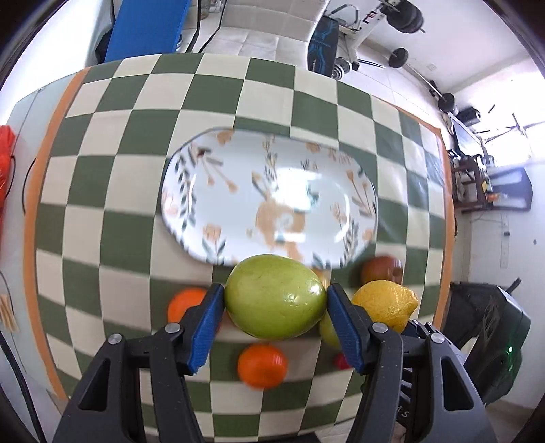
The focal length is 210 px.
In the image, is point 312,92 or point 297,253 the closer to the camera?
point 297,253

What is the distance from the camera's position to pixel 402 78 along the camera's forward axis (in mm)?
1414

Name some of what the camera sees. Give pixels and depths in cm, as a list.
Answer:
- counter [102, 191]: 20.3 cm
- red-brown fruit [382, 269]: 24.9 cm

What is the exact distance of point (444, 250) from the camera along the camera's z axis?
1.186ft

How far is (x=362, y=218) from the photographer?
0.28 m

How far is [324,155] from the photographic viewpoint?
0.853 ft

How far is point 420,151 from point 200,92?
1.444ft

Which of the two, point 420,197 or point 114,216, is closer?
point 114,216

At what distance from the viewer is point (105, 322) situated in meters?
0.20

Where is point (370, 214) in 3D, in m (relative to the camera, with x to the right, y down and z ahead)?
(0.135, -0.024, 0.272)

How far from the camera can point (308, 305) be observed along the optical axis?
104mm

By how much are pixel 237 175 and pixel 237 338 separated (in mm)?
207

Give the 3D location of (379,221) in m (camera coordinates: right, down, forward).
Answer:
(0.168, -0.016, 0.305)

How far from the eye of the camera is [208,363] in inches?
9.10

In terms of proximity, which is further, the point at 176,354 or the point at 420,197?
the point at 420,197

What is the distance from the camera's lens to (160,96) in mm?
224

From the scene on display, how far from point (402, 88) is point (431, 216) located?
194.2 centimetres

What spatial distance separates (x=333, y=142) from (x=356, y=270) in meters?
0.20
